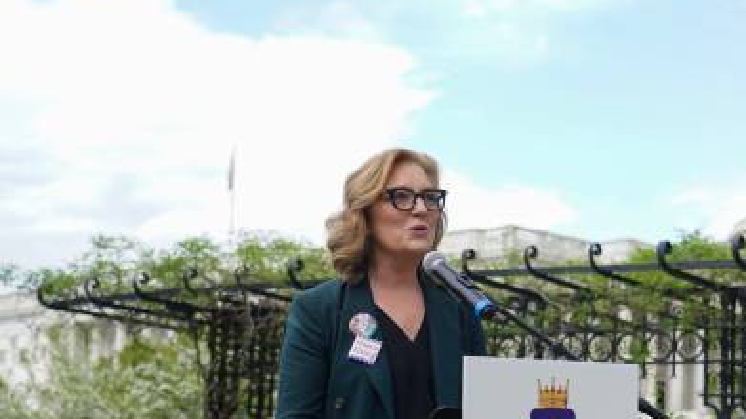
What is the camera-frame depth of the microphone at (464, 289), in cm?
412.5
